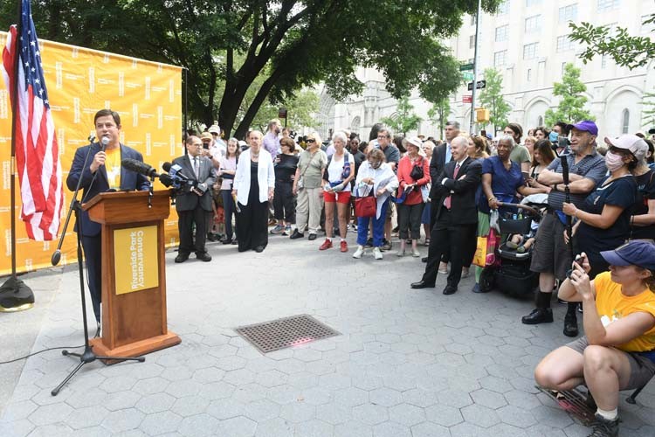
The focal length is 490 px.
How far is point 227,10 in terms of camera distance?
14.4 metres

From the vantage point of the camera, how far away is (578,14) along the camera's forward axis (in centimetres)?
5141

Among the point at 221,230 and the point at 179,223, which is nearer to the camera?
the point at 179,223

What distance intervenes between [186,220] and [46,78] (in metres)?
2.83

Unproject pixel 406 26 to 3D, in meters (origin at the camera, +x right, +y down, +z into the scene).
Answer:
(2.72, -6.61, 16.95)

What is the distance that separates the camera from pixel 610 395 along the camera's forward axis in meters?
3.20

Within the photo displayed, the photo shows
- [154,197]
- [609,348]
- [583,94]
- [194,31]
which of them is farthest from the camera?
[583,94]

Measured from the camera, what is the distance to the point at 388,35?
53.9 feet

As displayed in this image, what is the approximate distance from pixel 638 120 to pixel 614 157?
167 ft

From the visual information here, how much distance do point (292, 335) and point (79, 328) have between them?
2.20 metres

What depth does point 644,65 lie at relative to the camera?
5.04 m

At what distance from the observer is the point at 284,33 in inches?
683

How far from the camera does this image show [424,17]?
17281 millimetres

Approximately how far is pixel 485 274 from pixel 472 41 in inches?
2597

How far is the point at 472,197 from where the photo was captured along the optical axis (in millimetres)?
6363

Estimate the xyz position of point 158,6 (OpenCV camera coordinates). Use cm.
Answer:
(-498, -624, 1448)

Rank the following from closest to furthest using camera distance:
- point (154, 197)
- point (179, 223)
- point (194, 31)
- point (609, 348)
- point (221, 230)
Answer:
point (609, 348) → point (154, 197) → point (179, 223) → point (221, 230) → point (194, 31)

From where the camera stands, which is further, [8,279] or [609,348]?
[8,279]

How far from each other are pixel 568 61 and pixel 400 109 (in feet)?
67.0

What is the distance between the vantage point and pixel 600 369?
321 cm

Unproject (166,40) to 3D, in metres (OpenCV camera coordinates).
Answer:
(-5.56, -6.14, 16.98)

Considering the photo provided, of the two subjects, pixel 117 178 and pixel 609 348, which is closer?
pixel 609 348

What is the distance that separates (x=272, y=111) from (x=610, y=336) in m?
38.9
